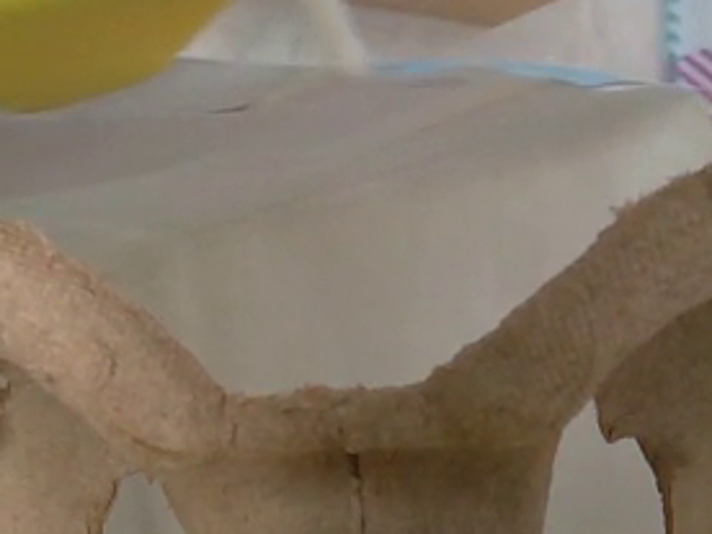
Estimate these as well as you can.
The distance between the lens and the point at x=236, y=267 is 11 inches.
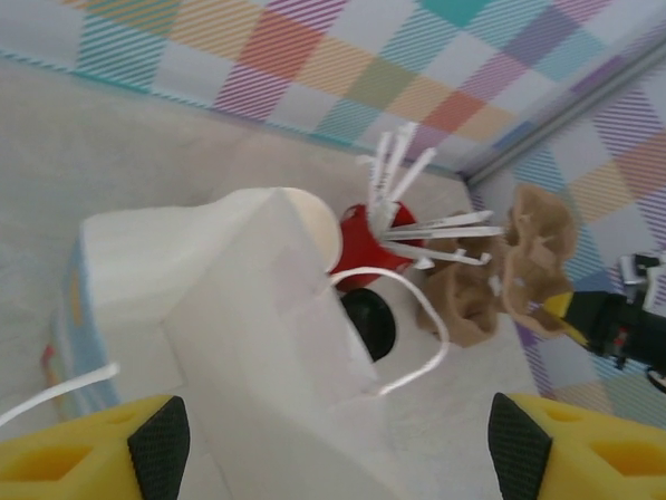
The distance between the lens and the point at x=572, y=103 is 32 inches.
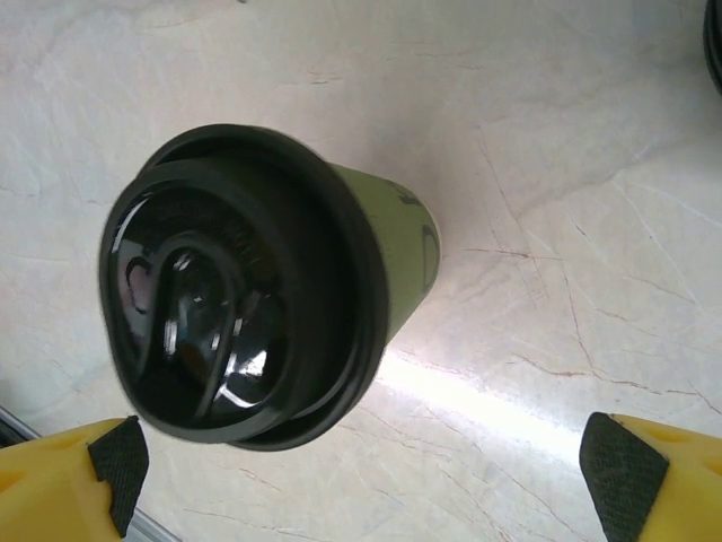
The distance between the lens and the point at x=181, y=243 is 4 inches.
